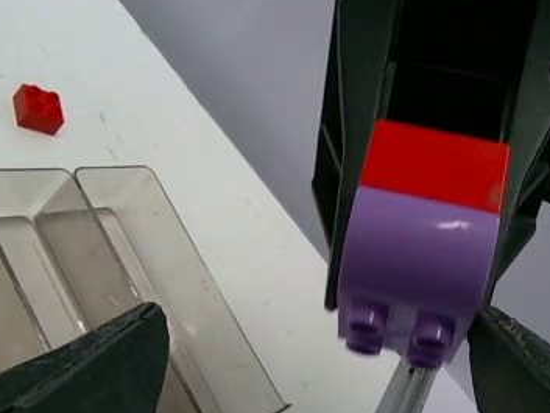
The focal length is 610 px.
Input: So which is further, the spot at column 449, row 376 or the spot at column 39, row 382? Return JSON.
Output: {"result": "spot at column 449, row 376"}
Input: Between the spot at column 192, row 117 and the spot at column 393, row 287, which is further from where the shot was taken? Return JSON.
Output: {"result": "spot at column 192, row 117"}
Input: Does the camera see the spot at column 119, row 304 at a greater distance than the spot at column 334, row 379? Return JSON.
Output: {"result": false}
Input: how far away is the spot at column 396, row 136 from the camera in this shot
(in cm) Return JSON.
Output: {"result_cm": 14.0}
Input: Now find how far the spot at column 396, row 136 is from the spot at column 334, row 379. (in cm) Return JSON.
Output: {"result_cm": 52.4}
